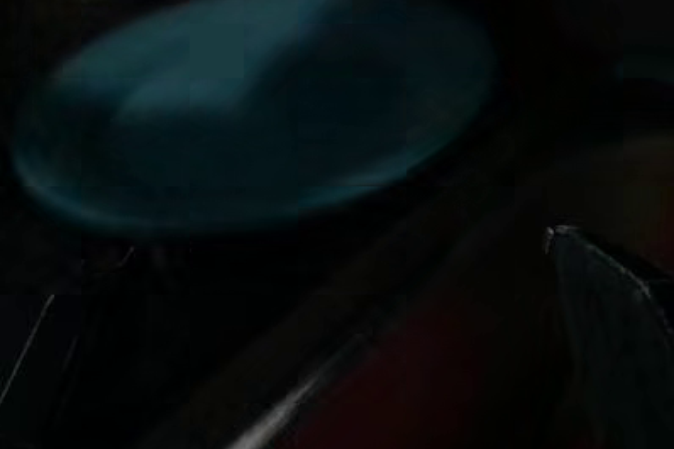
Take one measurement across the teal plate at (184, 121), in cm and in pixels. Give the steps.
Physical size ≈ 20.9 cm
Edge pixels: (13, 156), (495, 60)
Size in pixels = √((495 - 13)² + (156 - 60)²) = 491 px
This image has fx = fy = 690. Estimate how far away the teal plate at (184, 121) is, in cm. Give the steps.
Distance from the camera = focal length · physical size / size in pixels = 690 · 20.9 / 491 = 29.4 cm
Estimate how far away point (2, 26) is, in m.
0.50
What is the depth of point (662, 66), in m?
0.30
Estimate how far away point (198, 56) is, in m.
0.36
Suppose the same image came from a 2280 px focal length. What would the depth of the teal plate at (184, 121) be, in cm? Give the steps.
Distance from the camera = focal length · physical size / size in pixels = 2280 · 20.9 / 491 = 97.1 cm
